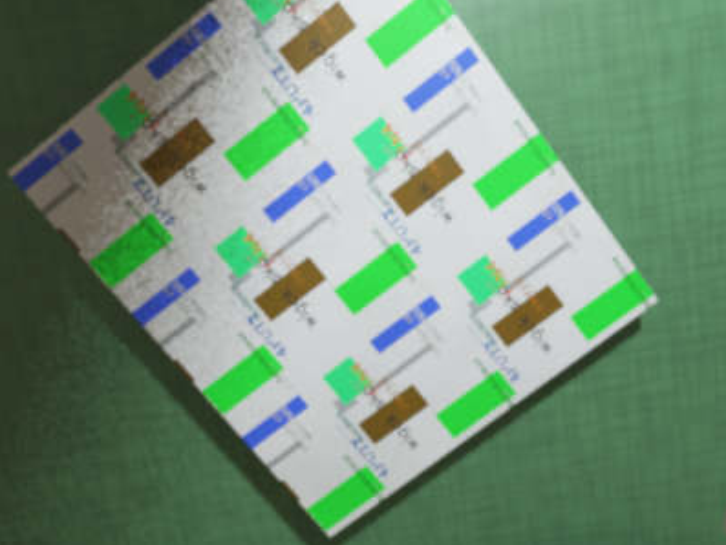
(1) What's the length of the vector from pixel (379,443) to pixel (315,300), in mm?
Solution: about 72 millimeters
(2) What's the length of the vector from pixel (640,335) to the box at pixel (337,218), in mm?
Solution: about 157 millimeters
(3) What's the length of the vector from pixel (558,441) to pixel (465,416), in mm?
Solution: about 61 millimeters
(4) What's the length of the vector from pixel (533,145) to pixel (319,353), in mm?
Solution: about 126 millimeters
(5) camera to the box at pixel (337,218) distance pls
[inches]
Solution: about 11.8 inches
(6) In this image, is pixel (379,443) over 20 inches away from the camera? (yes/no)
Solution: no
